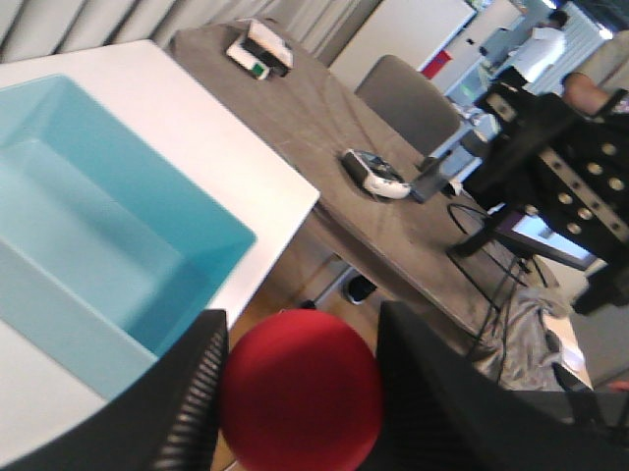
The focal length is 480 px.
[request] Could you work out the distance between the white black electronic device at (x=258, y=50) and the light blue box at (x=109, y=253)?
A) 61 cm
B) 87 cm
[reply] B
